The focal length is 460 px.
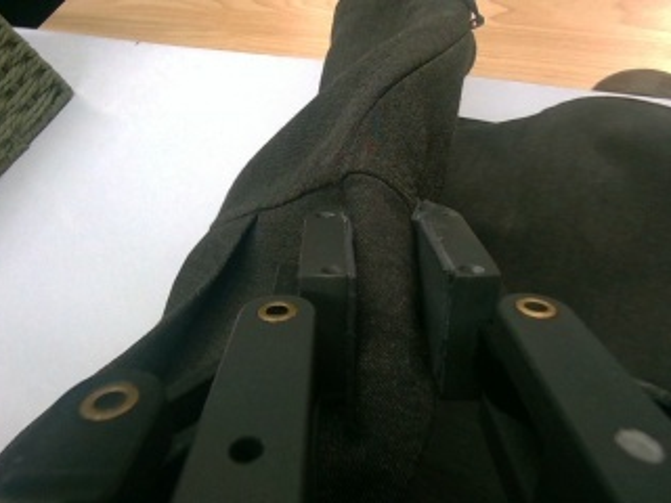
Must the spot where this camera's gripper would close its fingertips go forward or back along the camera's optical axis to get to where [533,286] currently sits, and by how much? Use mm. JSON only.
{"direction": "forward", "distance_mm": 53}

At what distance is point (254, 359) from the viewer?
0.210 ft

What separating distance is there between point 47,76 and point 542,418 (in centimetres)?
38.8

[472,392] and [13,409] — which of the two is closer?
[472,392]

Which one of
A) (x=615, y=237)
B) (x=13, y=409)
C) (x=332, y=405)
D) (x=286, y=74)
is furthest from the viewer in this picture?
(x=286, y=74)

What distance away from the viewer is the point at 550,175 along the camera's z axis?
18.2 centimetres

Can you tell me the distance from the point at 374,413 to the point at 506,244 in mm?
111

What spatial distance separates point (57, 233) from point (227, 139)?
11.9cm

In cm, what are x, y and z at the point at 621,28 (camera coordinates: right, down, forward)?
(16.5, -12.9, 25.6)

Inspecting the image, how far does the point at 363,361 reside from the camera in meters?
0.091

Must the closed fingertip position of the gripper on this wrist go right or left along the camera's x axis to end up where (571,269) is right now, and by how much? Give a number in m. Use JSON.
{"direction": "right", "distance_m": 0.074}

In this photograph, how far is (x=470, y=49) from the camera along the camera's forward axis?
0.167 m

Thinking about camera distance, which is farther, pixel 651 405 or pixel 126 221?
pixel 126 221

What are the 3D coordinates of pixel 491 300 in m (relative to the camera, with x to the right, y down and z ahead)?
(0.028, 0.009, 0.081)

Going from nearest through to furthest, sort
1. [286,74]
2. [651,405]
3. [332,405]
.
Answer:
[651,405], [332,405], [286,74]

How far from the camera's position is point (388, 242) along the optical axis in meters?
0.105

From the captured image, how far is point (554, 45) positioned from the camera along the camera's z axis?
0.264 m

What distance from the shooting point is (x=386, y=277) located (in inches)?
3.91

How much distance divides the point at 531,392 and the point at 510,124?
0.172 meters

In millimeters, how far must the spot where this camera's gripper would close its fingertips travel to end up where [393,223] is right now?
14

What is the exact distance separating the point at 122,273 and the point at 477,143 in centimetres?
19.6

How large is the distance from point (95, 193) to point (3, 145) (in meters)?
0.091

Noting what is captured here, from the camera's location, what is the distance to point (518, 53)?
10.52 inches

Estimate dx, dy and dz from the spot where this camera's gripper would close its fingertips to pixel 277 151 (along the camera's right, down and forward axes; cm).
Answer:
(-3.2, -4.2, 5.0)

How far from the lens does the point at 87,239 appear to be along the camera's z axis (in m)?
0.272

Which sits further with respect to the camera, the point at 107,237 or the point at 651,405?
the point at 107,237

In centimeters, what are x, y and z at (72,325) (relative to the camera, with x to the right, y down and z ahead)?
(-14.0, 4.0, 24.5)
